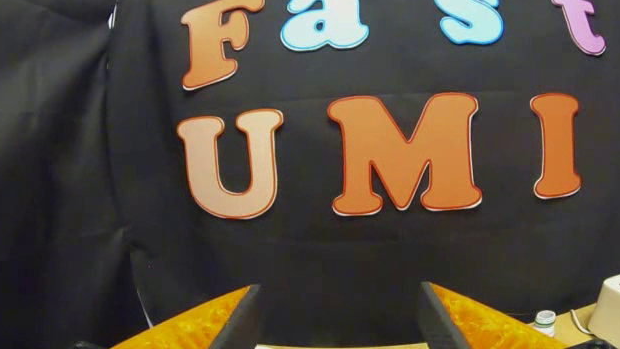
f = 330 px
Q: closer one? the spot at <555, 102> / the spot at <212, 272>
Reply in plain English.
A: The spot at <555, 102> is nearer.
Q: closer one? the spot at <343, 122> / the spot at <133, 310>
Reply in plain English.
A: The spot at <343, 122> is nearer.
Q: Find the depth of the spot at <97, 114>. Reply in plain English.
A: Somewhere near 0.857 metres.
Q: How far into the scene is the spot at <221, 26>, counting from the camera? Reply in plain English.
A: 0.831 metres.
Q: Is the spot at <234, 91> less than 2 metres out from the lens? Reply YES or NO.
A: YES
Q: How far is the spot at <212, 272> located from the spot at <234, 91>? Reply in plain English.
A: It comes to 0.583 metres.
